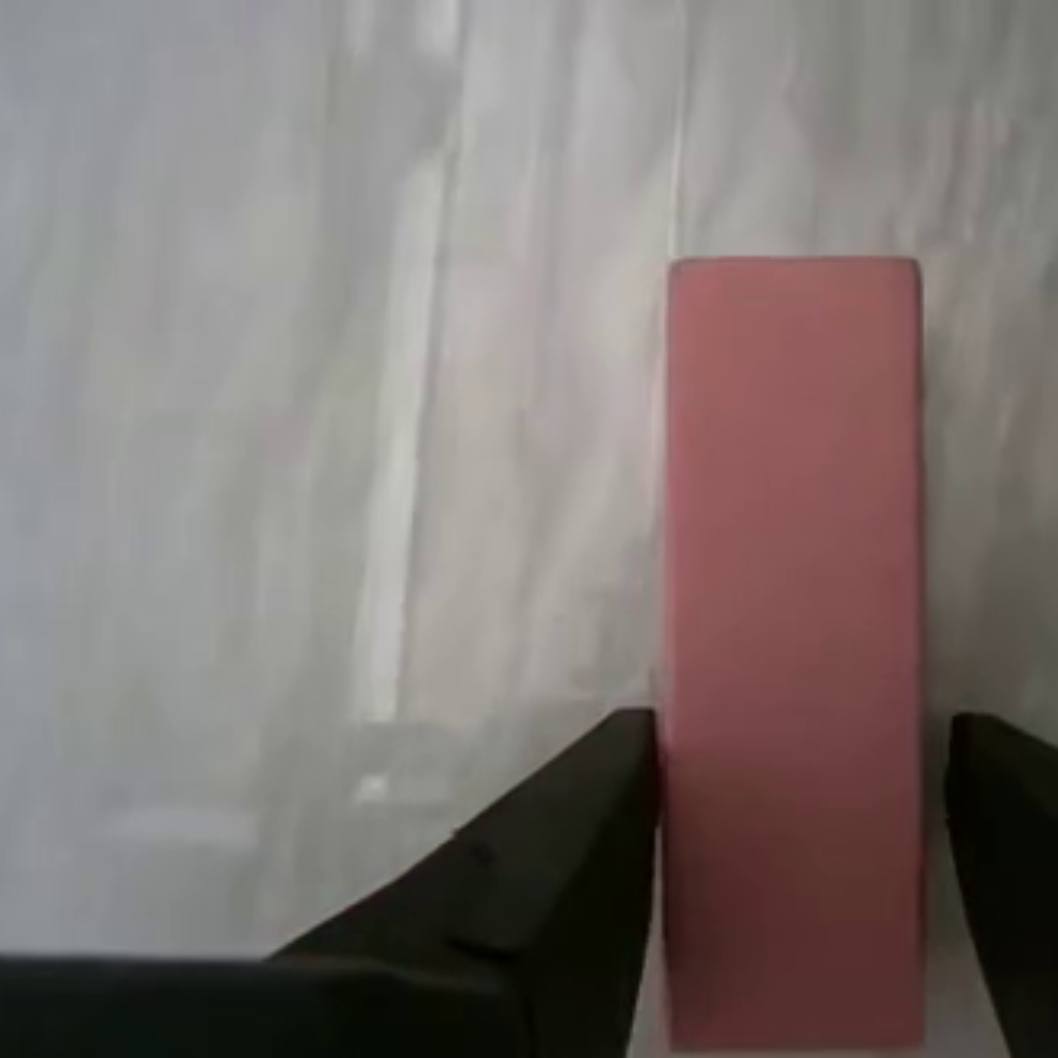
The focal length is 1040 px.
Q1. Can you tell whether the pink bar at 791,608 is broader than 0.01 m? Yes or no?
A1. yes

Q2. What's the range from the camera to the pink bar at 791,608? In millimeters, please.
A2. 91 mm

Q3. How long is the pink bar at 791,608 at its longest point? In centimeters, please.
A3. 6.9 cm

